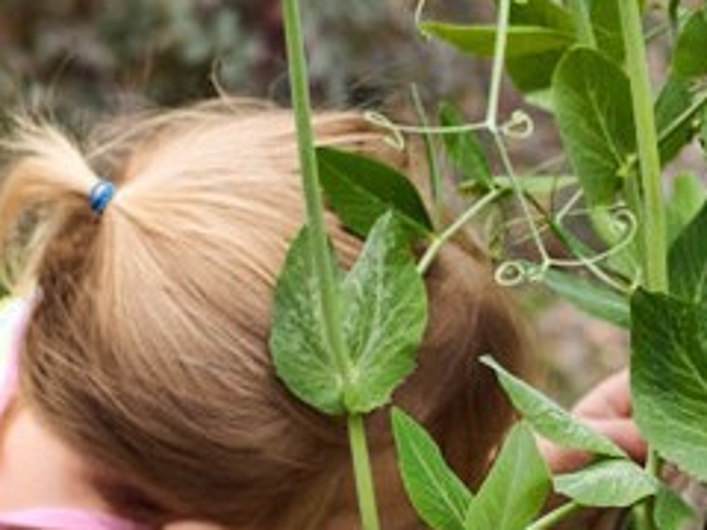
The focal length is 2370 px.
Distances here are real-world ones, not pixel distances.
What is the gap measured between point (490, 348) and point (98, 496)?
0.88 feet

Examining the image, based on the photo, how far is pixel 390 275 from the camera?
95 cm

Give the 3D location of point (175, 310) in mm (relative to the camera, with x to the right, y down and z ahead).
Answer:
(-96, 25, 1291)

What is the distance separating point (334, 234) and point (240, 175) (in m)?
0.17

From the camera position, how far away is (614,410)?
1310mm

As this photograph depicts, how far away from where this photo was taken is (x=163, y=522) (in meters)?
1.39

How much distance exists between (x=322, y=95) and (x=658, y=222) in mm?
2482

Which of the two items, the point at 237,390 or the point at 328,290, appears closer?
the point at 328,290

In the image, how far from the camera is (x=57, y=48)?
3444 millimetres

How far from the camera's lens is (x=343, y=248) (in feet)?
3.89

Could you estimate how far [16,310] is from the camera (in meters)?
1.60

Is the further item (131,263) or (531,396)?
(131,263)

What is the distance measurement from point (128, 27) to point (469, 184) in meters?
2.48

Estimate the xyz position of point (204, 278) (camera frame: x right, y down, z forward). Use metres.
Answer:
(-0.08, 0.01, 1.29)

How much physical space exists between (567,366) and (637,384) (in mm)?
2533

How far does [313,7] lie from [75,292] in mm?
1941

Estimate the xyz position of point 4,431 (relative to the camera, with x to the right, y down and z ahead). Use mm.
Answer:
(-220, 105, 1508)

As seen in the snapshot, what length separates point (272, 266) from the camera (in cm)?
129

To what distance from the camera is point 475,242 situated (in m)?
1.28

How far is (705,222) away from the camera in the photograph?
898 mm

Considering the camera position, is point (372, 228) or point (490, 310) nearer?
point (372, 228)
